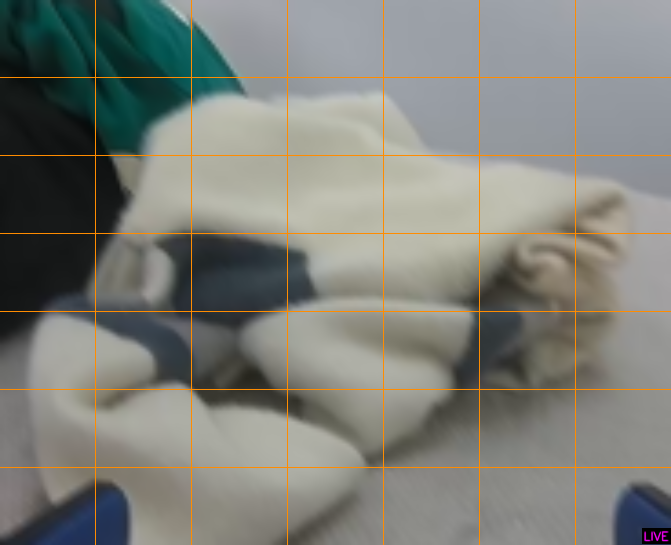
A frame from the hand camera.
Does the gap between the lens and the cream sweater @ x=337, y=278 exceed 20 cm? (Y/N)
Y.

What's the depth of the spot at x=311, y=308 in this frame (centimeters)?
42.9

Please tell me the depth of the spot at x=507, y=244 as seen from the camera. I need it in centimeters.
45.4

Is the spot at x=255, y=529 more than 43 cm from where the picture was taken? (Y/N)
N.

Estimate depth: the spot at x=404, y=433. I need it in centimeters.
42.6

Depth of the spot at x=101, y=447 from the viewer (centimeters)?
31.6

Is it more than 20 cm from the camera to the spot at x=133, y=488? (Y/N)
Y.

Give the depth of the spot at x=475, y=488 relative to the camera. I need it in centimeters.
40.5

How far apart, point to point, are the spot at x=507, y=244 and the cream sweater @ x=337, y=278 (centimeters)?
10.7

